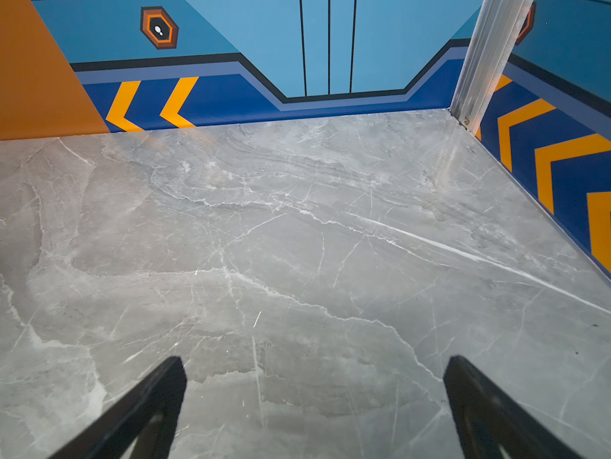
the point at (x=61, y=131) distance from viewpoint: 42.8 cm
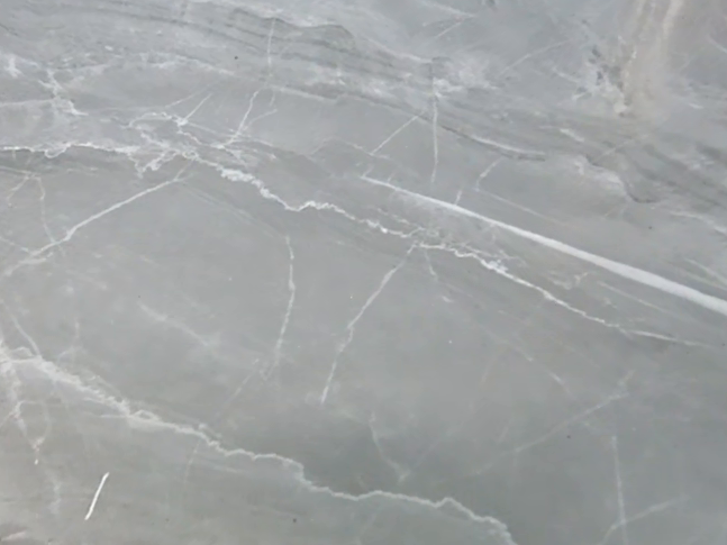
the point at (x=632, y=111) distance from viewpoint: 28.7 cm
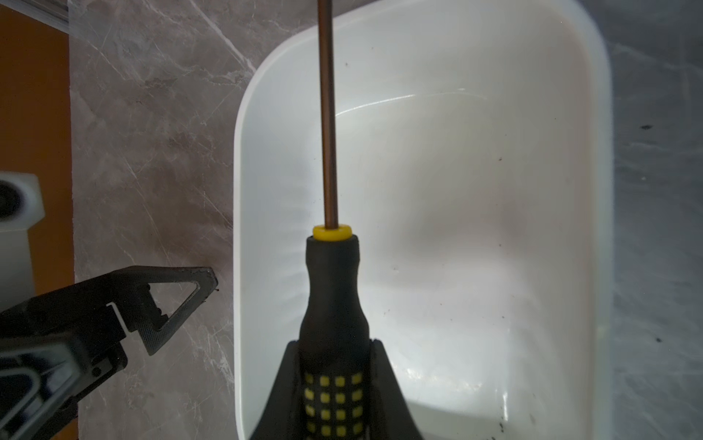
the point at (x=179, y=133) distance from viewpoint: 27.6 cm
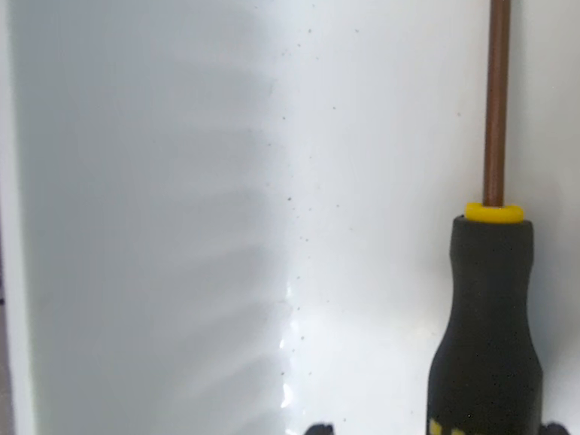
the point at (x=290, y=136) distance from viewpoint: 15.0 cm
